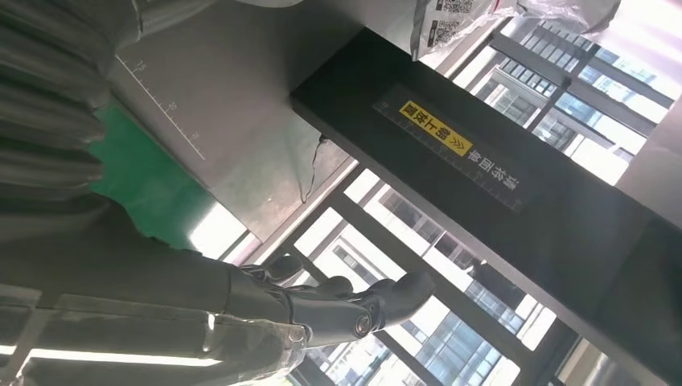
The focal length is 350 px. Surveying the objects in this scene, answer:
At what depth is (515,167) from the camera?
1.217 ft

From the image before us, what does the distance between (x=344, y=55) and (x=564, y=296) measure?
1.167 ft

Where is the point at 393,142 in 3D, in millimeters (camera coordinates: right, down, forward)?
(60, -61, 386)

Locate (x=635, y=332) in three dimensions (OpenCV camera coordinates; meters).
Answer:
(0.271, 0.124, 0.314)

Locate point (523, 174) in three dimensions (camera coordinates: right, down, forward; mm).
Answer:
(197, -25, 369)

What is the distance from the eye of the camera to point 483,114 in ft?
1.288

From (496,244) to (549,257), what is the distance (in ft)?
0.164

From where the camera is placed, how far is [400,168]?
14.81 inches

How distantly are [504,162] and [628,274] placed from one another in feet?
0.512

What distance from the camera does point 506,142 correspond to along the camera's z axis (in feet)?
1.246

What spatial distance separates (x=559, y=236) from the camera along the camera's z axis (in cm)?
34.3

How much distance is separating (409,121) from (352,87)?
0.080 meters

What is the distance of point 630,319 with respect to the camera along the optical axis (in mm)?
317

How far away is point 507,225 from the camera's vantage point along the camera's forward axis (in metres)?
0.354

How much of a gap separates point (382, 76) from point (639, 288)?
0.341 metres

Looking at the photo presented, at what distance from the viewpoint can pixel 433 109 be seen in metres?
0.397

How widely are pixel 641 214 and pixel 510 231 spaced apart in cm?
13.3

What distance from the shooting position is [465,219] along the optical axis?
359 mm
